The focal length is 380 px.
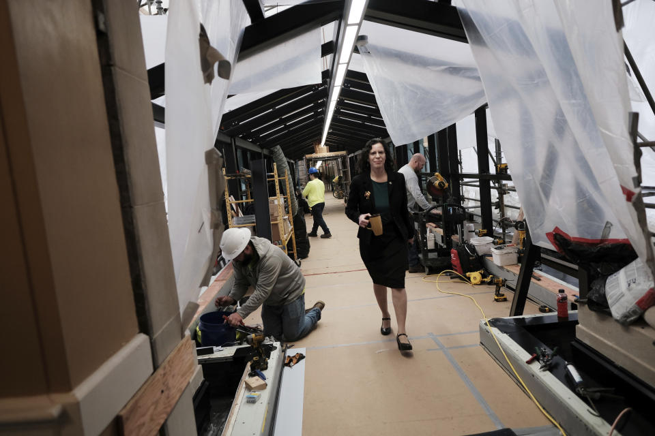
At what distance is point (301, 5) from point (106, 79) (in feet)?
8.71

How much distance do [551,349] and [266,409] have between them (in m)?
1.85

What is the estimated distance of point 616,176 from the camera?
4.47 feet

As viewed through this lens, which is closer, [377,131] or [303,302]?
[303,302]

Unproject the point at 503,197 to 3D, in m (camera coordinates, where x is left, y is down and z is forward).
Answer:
(-2.78, -0.32, 5.98)

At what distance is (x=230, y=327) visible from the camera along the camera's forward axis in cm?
343

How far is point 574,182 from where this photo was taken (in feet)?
6.12

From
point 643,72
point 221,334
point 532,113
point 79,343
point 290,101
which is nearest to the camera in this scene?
point 79,343

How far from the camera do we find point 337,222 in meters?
12.4

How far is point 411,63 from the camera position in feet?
12.2

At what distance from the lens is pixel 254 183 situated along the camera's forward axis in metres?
5.52

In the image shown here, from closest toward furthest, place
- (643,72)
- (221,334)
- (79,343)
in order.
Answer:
1. (79,343)
2. (643,72)
3. (221,334)

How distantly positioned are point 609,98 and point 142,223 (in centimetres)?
151

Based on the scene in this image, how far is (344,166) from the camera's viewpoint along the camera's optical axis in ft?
65.6

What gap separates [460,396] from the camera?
271 cm

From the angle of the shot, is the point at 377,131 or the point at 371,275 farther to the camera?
the point at 377,131

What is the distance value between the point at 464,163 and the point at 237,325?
6.24 metres

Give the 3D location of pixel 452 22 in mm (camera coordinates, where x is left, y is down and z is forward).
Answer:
(-1040, -1629, 3154)

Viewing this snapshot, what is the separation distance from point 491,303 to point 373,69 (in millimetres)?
2937

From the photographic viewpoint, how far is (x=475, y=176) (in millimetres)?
5762

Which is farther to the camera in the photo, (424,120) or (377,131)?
(377,131)

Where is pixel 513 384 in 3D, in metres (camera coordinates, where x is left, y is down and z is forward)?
(-1.38, 1.24, 2.81)

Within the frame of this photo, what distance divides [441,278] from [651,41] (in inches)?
149
